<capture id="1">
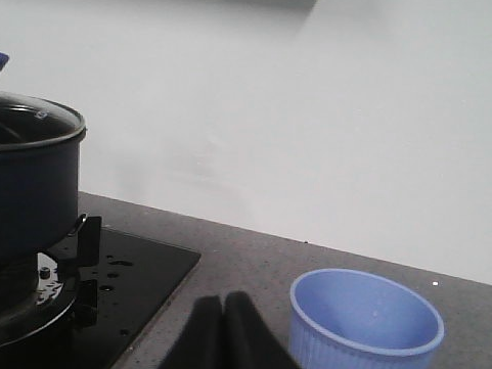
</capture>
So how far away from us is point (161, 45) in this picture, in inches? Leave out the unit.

23.4

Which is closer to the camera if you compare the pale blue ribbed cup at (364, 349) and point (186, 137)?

pale blue ribbed cup at (364, 349)

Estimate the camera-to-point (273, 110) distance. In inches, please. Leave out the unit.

23.1

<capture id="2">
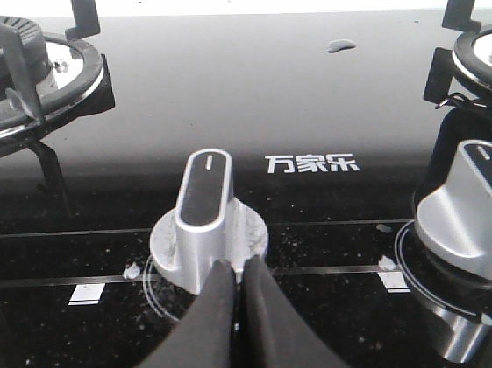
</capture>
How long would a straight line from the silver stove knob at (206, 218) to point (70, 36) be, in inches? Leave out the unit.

11.6

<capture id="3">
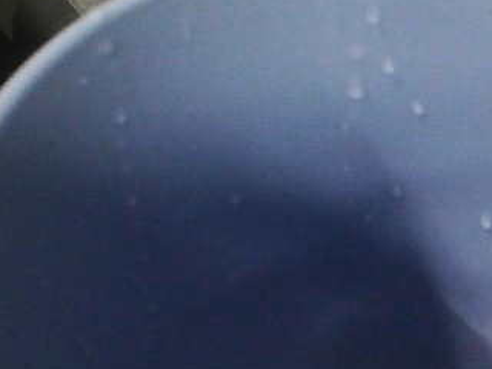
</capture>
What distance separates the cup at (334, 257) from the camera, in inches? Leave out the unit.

6.0

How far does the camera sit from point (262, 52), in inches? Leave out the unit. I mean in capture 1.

22.5

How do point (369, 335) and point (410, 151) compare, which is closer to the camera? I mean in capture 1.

point (369, 335)

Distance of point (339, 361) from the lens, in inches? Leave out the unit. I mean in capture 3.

6.1

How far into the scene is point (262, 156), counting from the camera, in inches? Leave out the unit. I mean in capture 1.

23.8

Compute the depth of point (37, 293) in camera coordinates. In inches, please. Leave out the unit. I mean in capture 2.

6.5

